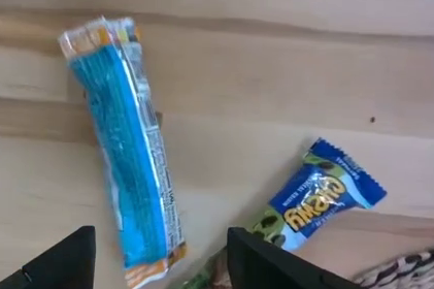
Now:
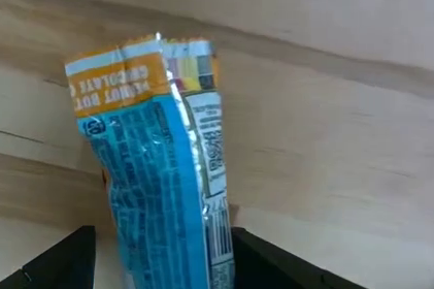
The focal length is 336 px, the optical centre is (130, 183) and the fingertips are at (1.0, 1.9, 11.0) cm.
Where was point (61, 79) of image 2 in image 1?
[52, 52]
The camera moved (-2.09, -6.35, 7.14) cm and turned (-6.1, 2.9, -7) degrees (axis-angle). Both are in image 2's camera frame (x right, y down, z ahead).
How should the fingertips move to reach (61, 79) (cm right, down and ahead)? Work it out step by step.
In image 1: (52, 52)
Lens distortion: small
Without the rotation = (52, 52) rotated by (6.1, -2.9, 7) degrees = (49, -3)
Parallax in y = -3 - 79 = -82 px
Pixels from centre = -3 - 183 = -186 px
Depth = (focal length * move down - pixels from centre * move ahead) / parallax = (336 * (-6.35) - (-186) * 7.14) / (-82) = (-2133.6 - (-1328.04)) / (-82) = -805.56 / (-82) = 9.8 cm
Right of the camera = (x - centre x) * depth / focal length = (61 - 130) * 9.8 / 336 = -2.0 cm
Down from the camera = (y - centre y) * depth / focal length = (79 - 183) * 9.8 / 336 = -3.0 cm
Offset = (right, down, depth) - fingertips = (-2.0, -3.0, 9.8) - (1.0, 1.9, 11.0) = (-3.0, -4.9, -1.2) cm
If I closed now, would that point be between the fingertips? no
